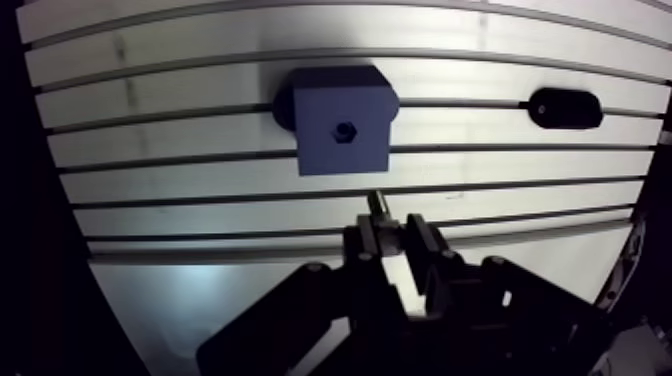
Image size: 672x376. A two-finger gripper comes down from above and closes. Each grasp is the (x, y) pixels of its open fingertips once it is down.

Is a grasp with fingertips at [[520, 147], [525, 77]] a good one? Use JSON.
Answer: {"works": false, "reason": "misses"}

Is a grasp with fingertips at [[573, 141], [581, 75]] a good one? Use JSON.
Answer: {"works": true}

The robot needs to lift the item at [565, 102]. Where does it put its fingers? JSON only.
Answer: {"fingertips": [[563, 134], [569, 85]]}

